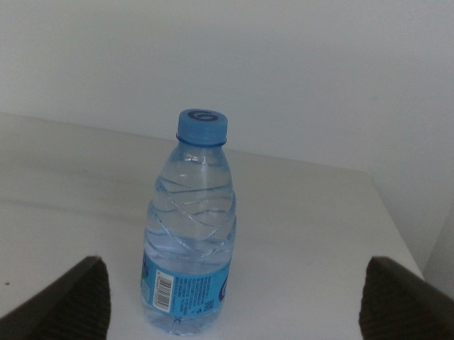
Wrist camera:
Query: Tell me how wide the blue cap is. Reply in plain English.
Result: About 0.031m across.
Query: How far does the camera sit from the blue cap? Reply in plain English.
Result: Approximately 0.266m.
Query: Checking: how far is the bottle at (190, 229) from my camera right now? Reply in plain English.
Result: 0.276m.
